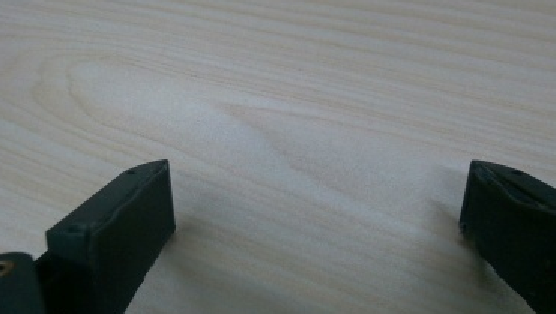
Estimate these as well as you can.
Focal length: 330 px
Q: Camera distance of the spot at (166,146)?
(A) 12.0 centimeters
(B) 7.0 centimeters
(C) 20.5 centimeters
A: A
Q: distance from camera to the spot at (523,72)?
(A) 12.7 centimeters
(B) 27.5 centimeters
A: A
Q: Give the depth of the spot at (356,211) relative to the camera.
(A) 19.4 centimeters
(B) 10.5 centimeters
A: B
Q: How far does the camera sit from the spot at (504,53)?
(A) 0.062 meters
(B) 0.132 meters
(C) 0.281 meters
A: B
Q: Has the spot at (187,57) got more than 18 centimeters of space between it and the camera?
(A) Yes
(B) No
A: B
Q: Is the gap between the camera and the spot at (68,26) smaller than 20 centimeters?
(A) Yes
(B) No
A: A
